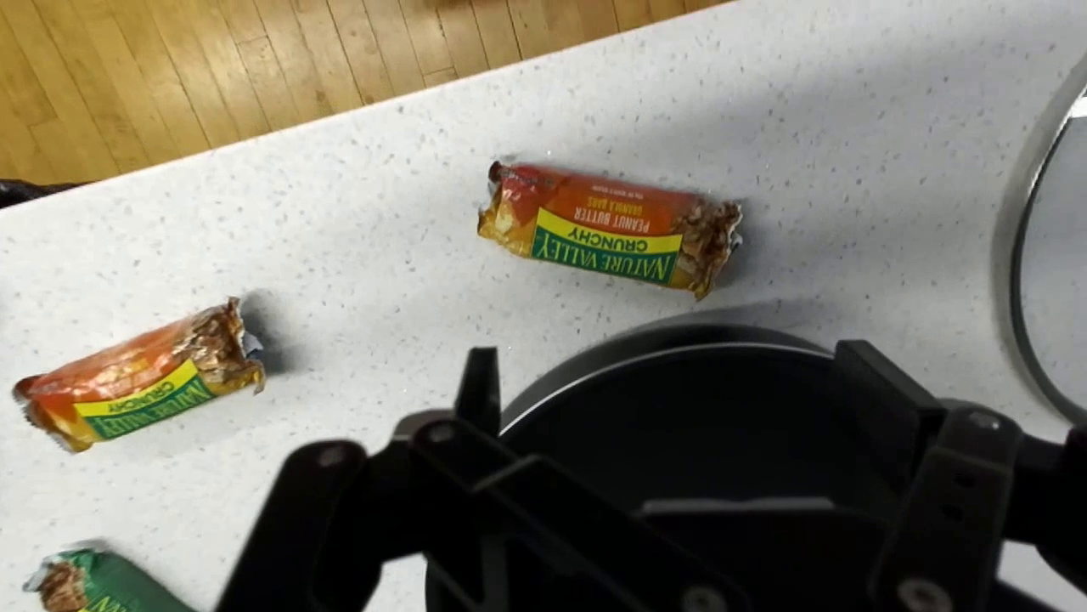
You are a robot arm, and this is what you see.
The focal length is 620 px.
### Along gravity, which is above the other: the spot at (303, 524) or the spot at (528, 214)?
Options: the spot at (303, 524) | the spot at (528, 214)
the spot at (303, 524)

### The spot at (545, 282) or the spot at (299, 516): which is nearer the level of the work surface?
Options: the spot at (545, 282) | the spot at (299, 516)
the spot at (545, 282)

